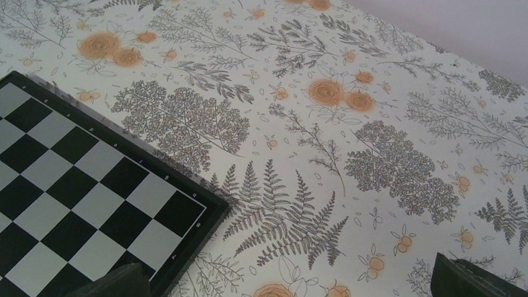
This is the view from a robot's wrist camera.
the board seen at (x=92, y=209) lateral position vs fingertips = left 177 millimeters
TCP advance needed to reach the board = 149 millimeters
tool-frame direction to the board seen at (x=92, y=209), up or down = down
